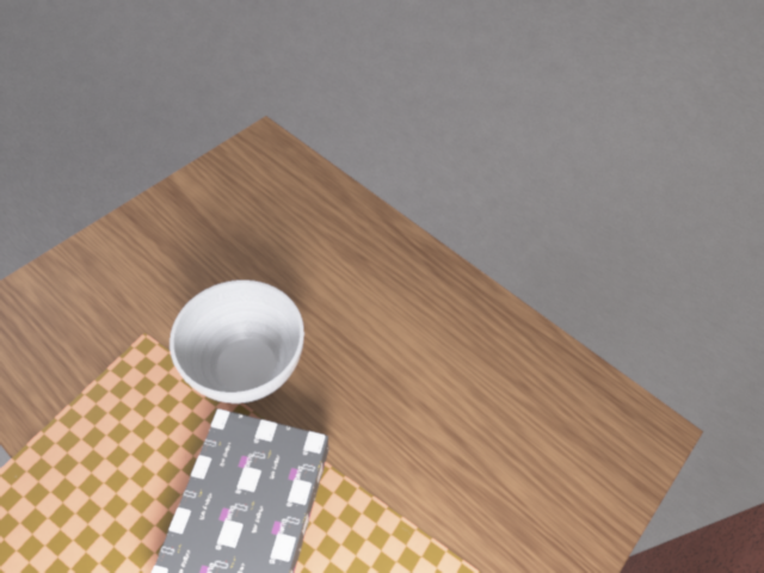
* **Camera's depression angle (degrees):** 56°
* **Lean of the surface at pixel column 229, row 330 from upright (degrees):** 37°
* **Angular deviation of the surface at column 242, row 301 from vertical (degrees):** 20°
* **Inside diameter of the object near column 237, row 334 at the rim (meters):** 0.162 m
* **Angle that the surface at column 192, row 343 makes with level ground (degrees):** 65°
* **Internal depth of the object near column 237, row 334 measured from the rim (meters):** 0.088 m
